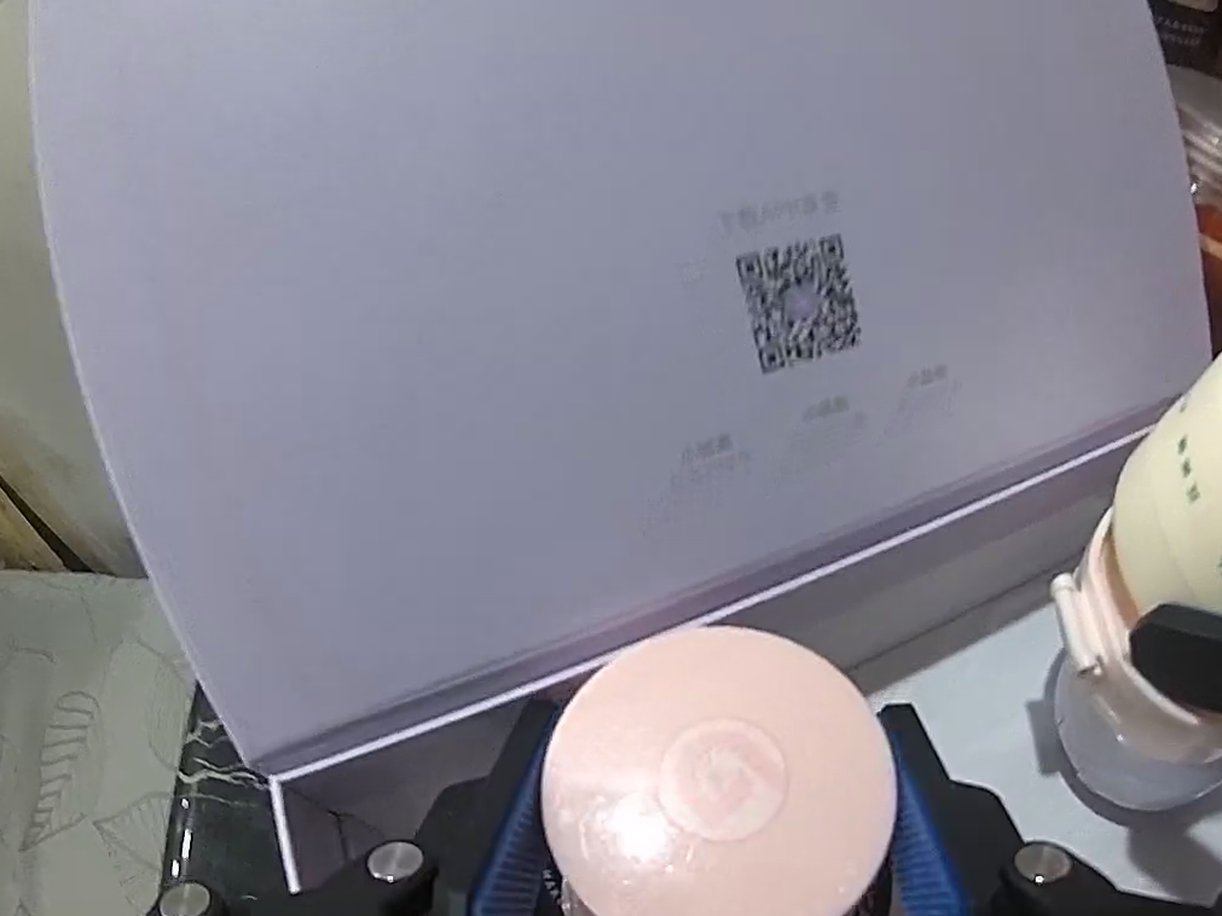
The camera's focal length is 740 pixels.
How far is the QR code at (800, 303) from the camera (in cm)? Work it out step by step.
Real size ≈ 1.9 cm
Edges: (786, 244), (814, 359)
Size in pixels = √((814 - 786)² + (359 - 244)²) = 118 px
Distance = focal length · real size / size in pixels = 740 · 1.9 / 118 = 11.9 cm
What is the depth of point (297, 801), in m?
0.106
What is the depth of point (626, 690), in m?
0.103
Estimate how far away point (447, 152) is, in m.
0.090
